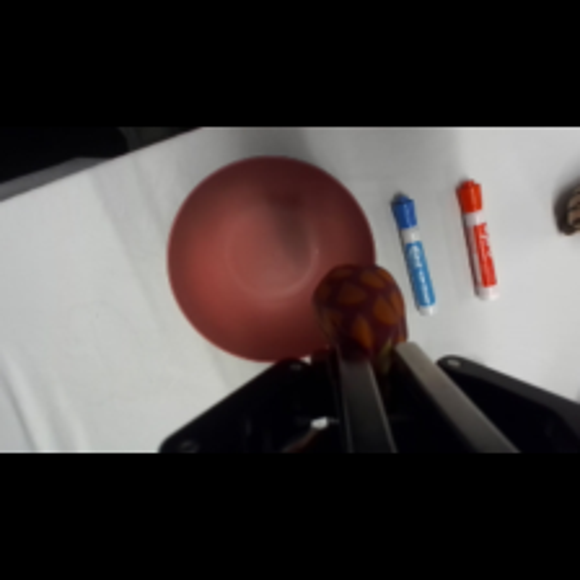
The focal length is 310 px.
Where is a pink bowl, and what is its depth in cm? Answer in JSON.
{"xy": [249, 249], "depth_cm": 31.3}
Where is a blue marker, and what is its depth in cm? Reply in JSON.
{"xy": [402, 208], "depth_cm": 29.5}
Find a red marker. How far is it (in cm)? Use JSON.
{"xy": [469, 195], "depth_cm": 29.5}
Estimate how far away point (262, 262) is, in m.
0.32
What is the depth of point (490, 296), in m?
0.32
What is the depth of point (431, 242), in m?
0.32
